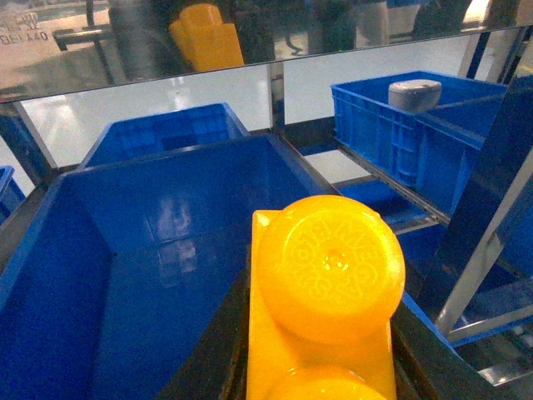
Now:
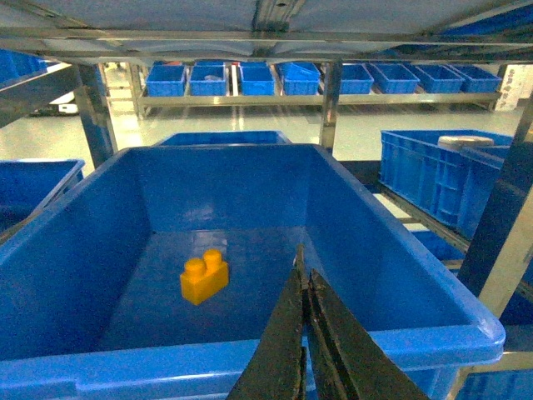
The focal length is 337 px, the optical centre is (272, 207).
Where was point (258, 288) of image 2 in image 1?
hidden
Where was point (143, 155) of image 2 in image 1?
[83, 181]
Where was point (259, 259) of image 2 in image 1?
[232, 267]
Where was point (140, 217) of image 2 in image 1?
[96, 247]
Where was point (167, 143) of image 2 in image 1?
[105, 141]
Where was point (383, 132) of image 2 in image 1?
[333, 88]
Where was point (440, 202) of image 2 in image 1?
[397, 163]
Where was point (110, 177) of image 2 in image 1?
[53, 223]
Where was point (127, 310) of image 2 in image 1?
[109, 358]
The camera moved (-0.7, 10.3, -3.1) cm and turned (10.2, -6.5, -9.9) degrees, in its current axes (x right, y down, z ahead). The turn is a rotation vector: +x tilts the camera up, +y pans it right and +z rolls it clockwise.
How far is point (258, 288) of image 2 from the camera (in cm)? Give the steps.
Match in image 1: hidden, so can't triangulate
Depth ≈ 50.8 cm
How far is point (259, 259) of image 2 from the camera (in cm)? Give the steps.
Match in image 1: (232, 267)
Lens distortion: small
Without the rotation = (232, 267) rotated by (-10.2, 6.5, 9.9) degrees = (254, 326)
Parallax in y = 326 − 259 = 67 px
Pixels from centre = 326 − 207 = 119 px
Depth = (focal length × move down − pixels from centre × move ahead) / parallax = (337 × 10.3 − 119 × (-3.1)) / 67 = (3471.1 − (-368.9)) / 67 = 3840 / 67 = 57.3 cm
